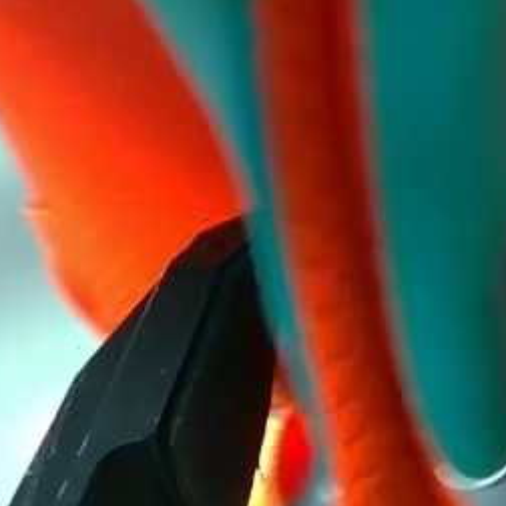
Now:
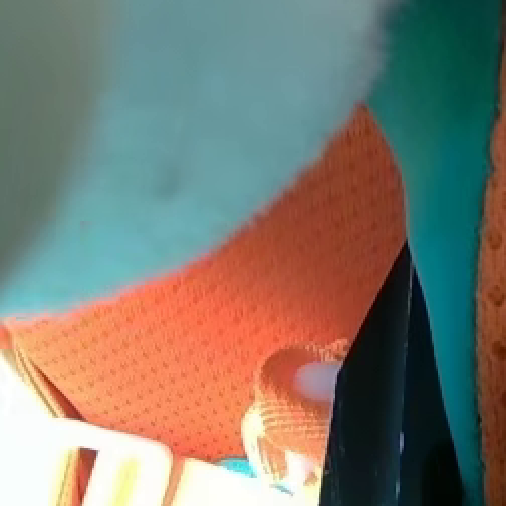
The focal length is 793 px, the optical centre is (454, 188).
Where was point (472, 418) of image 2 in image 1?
moved
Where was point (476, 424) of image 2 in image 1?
moved
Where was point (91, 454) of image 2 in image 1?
out of view
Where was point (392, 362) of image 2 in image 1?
on the gripper
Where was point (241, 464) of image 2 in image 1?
out of view
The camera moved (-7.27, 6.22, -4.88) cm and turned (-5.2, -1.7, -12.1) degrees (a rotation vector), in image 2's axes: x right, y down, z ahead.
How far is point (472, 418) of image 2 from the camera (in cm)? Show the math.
In image 1: it moved, so can't triangulate
Depth ≈ 7.6 cm
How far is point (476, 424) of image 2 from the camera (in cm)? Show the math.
In image 1: it moved, so can't triangulate
Depth ≈ 7.6 cm
